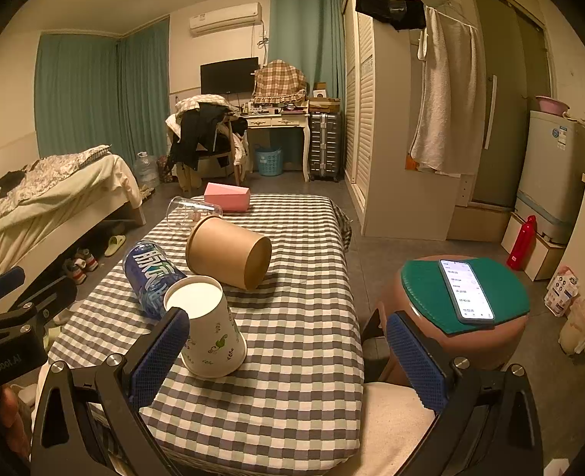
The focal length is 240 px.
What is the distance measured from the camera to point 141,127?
8.906 feet

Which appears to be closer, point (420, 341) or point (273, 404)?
point (420, 341)

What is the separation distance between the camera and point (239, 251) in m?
0.27

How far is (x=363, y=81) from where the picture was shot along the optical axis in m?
1.48

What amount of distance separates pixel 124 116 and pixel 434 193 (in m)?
3.96

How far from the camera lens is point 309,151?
89.96 inches

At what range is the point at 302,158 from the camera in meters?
2.61

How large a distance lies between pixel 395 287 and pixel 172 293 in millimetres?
356

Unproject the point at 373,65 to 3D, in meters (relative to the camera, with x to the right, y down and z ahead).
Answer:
(0.421, -0.890, 0.933)

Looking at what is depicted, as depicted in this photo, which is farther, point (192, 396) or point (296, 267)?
point (296, 267)

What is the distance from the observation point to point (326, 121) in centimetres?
210.1

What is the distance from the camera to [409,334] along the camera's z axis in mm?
82

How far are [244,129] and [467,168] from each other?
5.869 ft

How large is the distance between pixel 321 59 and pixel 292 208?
2508 millimetres

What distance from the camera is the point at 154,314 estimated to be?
0.22m

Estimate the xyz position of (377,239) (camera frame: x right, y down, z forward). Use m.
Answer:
(0.525, 0.007, 1.404)

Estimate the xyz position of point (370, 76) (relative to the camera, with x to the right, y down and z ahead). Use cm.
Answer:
(52.8, -109.4, 127.0)

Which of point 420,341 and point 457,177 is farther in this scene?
point 457,177

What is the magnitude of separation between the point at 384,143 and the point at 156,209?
1893 mm

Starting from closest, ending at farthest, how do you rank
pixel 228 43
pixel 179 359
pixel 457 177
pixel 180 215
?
1. pixel 179 359
2. pixel 180 215
3. pixel 457 177
4. pixel 228 43

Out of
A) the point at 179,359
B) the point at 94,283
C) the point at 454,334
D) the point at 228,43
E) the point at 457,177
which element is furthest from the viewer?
the point at 228,43

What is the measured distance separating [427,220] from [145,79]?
3.81 metres

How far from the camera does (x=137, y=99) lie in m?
2.50
